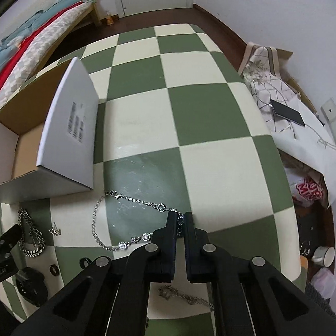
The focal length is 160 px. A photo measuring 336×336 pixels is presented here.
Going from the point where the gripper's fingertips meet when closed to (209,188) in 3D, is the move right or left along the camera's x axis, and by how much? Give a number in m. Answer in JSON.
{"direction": "right", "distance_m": 0.025}

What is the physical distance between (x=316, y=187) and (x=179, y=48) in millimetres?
537

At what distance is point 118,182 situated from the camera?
5.61 inches

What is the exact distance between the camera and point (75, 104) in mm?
118

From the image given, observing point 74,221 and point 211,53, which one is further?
point 211,53

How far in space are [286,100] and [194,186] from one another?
24.19 inches

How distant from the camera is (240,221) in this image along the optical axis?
12.3 cm

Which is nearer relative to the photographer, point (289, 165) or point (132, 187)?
point (132, 187)

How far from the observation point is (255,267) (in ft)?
0.184

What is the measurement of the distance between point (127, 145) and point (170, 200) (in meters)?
0.068

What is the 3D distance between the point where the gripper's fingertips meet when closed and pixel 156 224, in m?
0.021

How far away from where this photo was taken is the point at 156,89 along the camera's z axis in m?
0.174

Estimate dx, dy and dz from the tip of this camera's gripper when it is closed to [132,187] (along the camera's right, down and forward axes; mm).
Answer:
(-43, -26, 13)

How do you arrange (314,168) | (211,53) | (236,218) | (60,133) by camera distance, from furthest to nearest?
(314,168), (211,53), (236,218), (60,133)

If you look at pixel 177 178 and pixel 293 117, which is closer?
pixel 177 178

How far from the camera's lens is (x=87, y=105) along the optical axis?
0.141 metres

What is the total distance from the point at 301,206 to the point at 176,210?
694 mm

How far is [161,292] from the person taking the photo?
0.108 m

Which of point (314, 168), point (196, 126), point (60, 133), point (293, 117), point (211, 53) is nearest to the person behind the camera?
point (60, 133)

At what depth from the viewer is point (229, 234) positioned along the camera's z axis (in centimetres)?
12.0

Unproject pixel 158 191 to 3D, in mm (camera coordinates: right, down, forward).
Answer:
(-8, 20, 137)

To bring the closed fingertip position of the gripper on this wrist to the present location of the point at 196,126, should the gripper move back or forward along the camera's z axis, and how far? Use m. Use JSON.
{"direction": "forward", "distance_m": 0.027}

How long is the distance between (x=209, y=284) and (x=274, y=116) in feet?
1.797

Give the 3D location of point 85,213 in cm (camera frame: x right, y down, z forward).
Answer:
(-8.0, 4.3, 13.6)

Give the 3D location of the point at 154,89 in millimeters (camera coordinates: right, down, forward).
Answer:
(-17, -93, 174)

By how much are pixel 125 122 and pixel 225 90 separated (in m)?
0.121

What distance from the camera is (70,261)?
121 mm
